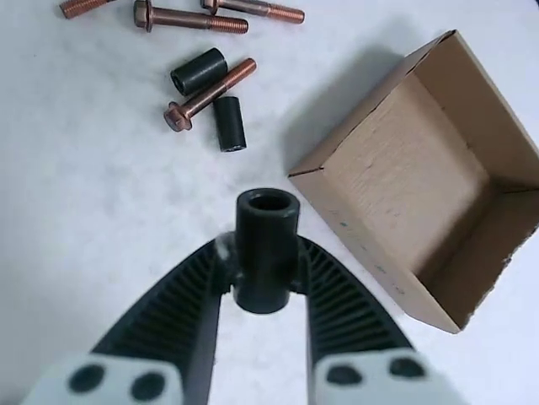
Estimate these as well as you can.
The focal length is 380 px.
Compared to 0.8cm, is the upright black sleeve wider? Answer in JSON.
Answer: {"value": true}
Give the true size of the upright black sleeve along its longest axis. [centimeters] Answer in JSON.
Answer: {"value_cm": 4.1}
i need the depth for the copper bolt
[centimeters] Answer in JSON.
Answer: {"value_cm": 24.3}
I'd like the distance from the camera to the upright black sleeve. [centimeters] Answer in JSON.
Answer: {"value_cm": 11.2}
